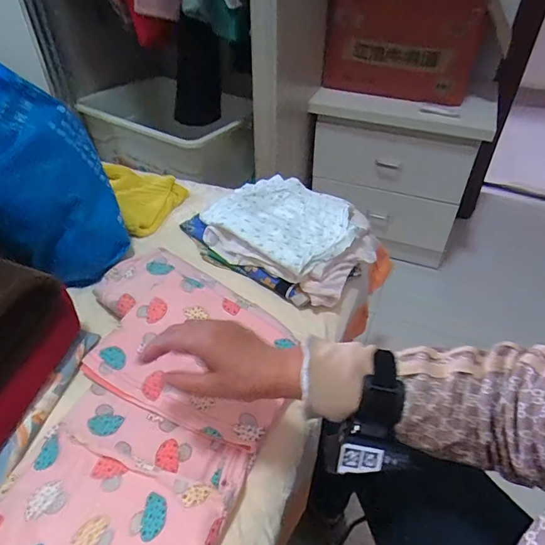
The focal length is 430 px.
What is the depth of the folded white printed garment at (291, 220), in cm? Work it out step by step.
Edges: (200, 214), (362, 227)
Actual span ≈ 25.3 cm
Span in the image = √((362 − 200)² + (227 − 214)²) = 163 px
Distance = focal length × actual span / span in the image = 430 × 25.3 / 163 = 66.7 cm
